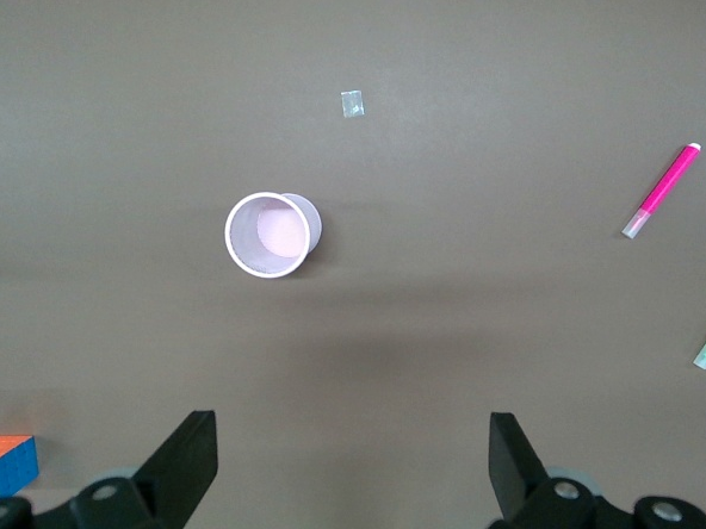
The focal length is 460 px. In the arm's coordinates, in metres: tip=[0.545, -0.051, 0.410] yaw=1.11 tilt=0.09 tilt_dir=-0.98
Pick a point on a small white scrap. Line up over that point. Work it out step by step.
Small white scrap: pixel (352, 99)
Going straight down, the gripper lands at: (390, 244)
Offset right in the picture ≈ -0.041 m
Offset up in the picture ≈ 0.173 m
Picture right, in the arm's axes = (cos(yaw), sin(yaw)) = (cos(1.11), sin(1.11)) = (0.445, 0.896)
Picture up, in the arm's axes = (-sin(yaw), cos(yaw)) = (-0.896, 0.445)
Move = offset right × picture right + offset up × picture up = -0.041 × (0.445, 0.896) + 0.173 × (-0.896, 0.445) = (-0.173, 0.040) m
Target = tip + move = (0.545, -0.051) + (-0.173, 0.040) = (0.372, -0.011) m
Length of the move = √((-0.173)² + 0.040²) = 0.178 m
Lined up before the move (within 0.02 m)? 0.178 ≥ 0.02, so no
